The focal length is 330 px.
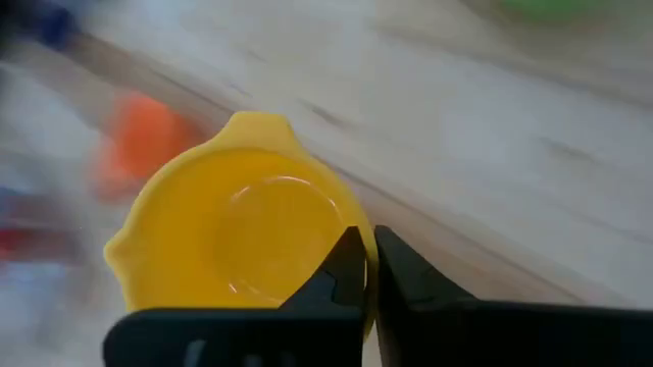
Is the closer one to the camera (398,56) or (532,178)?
(532,178)

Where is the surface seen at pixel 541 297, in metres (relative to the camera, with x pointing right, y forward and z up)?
(0.084, 0.131, -0.044)

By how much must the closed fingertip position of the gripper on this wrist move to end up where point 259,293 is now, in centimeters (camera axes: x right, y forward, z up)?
(-3.9, 2.0, -2.3)

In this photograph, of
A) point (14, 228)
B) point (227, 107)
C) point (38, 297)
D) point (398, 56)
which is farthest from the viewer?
point (14, 228)

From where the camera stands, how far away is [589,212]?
0.418 feet

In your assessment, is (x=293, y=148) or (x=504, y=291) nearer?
(x=293, y=148)

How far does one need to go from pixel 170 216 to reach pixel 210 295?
3.3cm

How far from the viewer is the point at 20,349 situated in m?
0.330

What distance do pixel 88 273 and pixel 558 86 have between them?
1.206 ft

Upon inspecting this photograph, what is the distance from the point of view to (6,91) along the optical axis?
45.5 cm

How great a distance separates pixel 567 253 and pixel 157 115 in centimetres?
24.6

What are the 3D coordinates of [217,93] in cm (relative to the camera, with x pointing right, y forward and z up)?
(-8.3, 24.2, 6.8)

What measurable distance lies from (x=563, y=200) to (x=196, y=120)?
0.770 feet

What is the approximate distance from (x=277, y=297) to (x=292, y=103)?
12.3 cm

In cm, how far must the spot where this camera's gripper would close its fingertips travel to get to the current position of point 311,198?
2.9

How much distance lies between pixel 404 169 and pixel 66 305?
1.091 feet

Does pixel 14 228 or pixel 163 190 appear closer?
pixel 163 190

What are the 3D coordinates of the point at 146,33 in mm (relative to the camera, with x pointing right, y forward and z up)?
(-171, 302, 141)

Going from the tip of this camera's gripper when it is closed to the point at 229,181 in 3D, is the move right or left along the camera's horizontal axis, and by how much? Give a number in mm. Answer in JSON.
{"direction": "left", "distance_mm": 48}

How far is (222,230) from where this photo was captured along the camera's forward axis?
0.423 feet

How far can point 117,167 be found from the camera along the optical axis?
0.795 feet

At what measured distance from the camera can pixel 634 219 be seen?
121 millimetres

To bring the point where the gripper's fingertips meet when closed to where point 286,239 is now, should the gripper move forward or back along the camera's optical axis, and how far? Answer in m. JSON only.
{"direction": "forward", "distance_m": 0.020}

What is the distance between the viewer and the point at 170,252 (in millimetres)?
116

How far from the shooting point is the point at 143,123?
0.797ft

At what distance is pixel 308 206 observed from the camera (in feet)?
0.418

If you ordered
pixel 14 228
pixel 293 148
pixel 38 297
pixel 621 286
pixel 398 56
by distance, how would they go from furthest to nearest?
1. pixel 14 228
2. pixel 38 297
3. pixel 398 56
4. pixel 621 286
5. pixel 293 148
